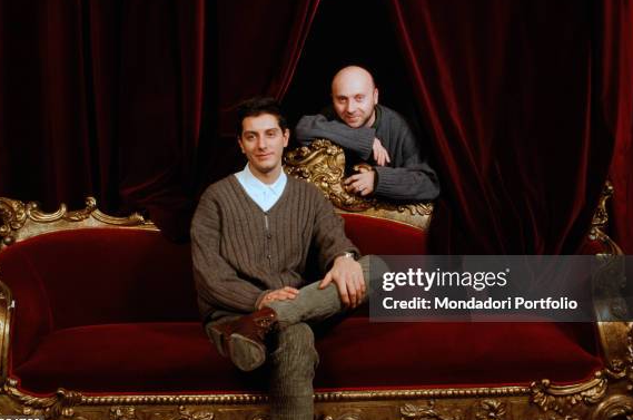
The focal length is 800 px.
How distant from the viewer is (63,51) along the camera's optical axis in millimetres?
2747

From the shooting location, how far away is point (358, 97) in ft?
9.03

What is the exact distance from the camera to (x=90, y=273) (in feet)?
8.61

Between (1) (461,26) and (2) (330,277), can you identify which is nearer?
(2) (330,277)

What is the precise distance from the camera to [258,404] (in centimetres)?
208

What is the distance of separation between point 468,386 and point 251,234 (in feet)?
2.39

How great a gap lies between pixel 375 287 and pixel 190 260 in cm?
69

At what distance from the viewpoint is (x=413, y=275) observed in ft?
8.73

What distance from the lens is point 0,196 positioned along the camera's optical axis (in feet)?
8.96

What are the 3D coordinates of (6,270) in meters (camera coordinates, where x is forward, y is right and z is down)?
(2.30, -0.89, 0.17)

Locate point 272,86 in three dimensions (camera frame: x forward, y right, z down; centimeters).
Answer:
(272, -15, -42)

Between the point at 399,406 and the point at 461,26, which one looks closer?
the point at 399,406

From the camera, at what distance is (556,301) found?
8.26 feet

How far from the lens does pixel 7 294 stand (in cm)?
219

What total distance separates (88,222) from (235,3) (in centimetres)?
89

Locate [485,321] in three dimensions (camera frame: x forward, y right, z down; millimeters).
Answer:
(2426, 510, 336)

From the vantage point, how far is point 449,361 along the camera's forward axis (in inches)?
84.7

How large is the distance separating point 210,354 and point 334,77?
1160 millimetres

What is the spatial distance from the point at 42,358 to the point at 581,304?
1532 millimetres

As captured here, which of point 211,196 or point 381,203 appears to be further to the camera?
point 381,203

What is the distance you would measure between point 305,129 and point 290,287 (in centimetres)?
82
